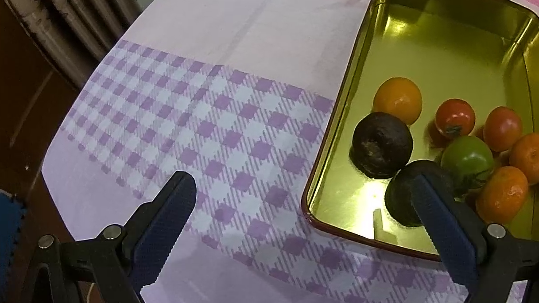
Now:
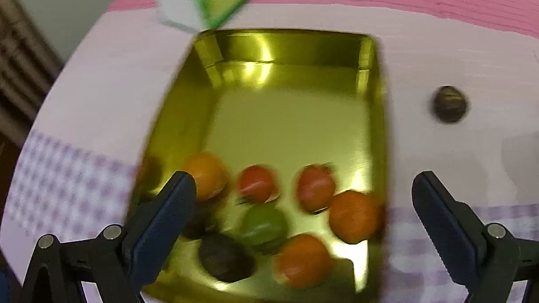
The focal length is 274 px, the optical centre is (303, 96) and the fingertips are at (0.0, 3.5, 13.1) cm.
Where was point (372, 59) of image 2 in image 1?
[529, 33]
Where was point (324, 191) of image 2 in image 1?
[514, 131]
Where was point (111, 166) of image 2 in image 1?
[256, 84]
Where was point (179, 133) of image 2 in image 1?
[362, 58]
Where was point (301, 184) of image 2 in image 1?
[493, 123]
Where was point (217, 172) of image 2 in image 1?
[419, 99]
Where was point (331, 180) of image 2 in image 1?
[519, 122]
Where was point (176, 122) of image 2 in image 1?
[360, 47]
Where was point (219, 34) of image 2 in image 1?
out of view
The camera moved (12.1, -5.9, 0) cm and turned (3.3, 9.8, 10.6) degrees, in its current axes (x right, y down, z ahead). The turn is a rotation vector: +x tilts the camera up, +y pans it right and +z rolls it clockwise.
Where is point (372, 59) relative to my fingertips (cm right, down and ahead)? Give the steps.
Same point in image 1: (529, 33)
Lens distortion: too large to triangulate
Depth ≈ 25.6 cm
Right of the camera ≈ 6.6 cm
Down from the camera ≈ -3.6 cm
From the fingertips = (right, down, depth) - fingertips = (6.6, -3.6, 25.6) - (0.0, 3.5, 13.1) = (6.6, -7.1, 12.5) cm
Between the fingers? no
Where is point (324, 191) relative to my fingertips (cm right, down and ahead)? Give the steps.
Same point in image 1: (514, 131)
Lens distortion: too large to triangulate
Depth ≈ 19.0 cm
Right of the camera ≈ 1.5 cm
Down from the camera ≈ 6.9 cm
From the fingertips = (right, down, depth) - fingertips = (1.5, 6.9, 19.0) - (0.0, 3.5, 13.1) = (1.5, 3.4, 5.9) cm
Between the fingers? no
